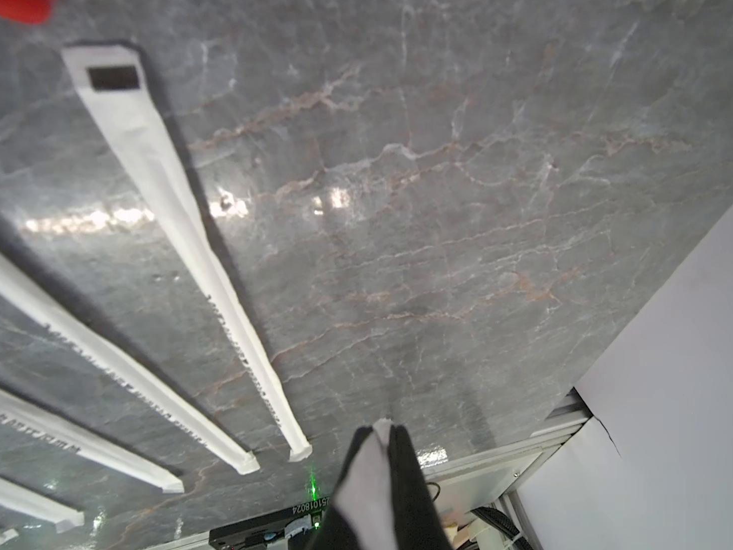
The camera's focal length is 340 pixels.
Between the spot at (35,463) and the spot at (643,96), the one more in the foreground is the spot at (643,96).
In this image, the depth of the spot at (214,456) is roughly two hundred twenty millimetres.
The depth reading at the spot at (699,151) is one hundred thirty-six millimetres.
